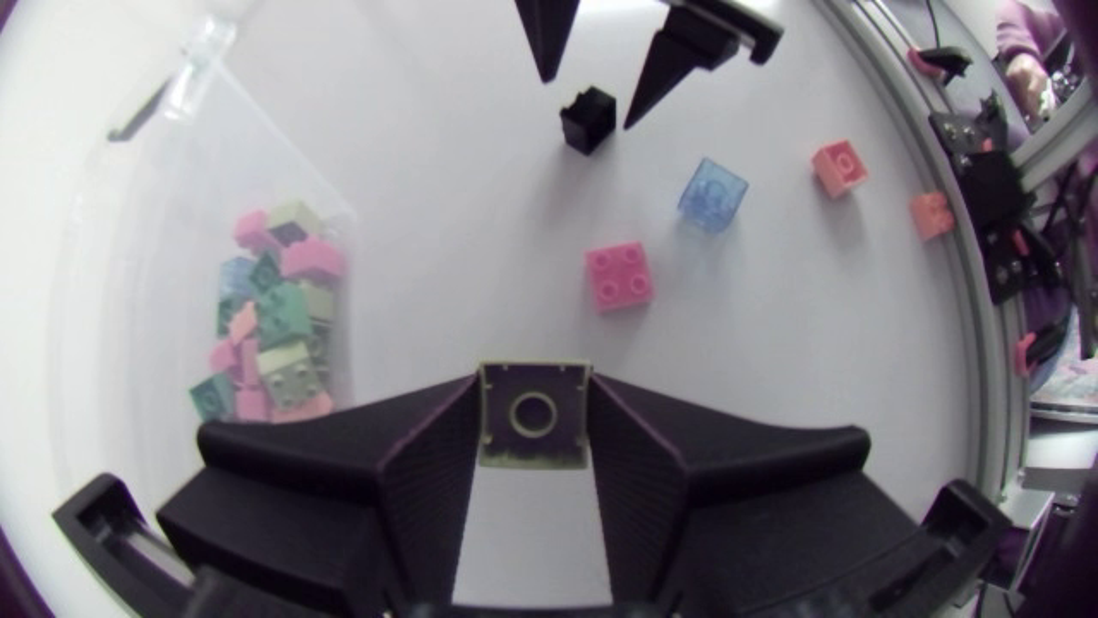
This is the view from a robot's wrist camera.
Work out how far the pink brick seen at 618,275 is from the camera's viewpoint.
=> 19.8 centimetres
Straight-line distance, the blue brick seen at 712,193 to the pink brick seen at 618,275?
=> 7.3 centimetres
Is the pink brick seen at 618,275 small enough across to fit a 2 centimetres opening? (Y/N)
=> N
